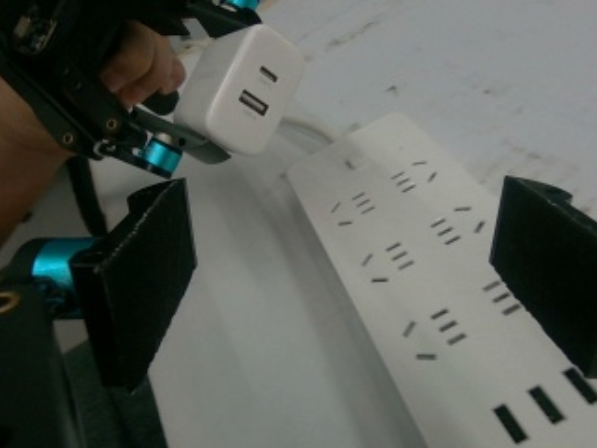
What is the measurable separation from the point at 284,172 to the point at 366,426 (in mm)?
192

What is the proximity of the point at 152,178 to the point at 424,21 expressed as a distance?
298mm

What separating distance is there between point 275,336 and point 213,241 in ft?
0.318

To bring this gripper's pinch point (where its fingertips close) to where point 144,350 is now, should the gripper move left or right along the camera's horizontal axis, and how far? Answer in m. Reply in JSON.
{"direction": "left", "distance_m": 0.044}

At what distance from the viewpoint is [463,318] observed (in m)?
0.166

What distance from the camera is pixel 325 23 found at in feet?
1.500

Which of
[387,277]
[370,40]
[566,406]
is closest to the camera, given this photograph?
[566,406]

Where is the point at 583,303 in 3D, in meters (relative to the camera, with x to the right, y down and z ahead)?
(0.054, 0.015, 0.075)

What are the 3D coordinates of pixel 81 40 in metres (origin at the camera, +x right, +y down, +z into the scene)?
(-0.104, -0.088, 0.195)

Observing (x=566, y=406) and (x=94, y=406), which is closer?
(x=566, y=406)

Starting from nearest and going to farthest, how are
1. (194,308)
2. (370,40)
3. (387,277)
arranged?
(387,277) → (194,308) → (370,40)

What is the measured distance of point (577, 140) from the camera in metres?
0.236

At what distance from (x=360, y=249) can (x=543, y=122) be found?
0.155 metres

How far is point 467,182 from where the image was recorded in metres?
0.209

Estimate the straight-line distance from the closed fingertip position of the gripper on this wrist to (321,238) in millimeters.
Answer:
109

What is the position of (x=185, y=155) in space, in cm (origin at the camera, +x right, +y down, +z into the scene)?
(-10.5, -6.4, 38.3)

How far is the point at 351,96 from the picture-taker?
1.142ft

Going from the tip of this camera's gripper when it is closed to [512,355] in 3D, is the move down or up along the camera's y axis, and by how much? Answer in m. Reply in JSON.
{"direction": "down", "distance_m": 0.043}

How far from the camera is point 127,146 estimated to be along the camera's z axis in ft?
0.589

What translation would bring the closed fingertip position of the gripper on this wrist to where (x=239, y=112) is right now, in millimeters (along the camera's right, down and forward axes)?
(-34, -48, 42)

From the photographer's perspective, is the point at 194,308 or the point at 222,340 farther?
the point at 194,308

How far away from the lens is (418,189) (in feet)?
0.713

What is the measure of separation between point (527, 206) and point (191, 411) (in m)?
0.197

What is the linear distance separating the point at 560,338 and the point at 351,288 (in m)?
0.116

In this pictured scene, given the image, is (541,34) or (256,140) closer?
(256,140)

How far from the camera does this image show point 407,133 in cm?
24.8

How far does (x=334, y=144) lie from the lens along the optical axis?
26.7 centimetres
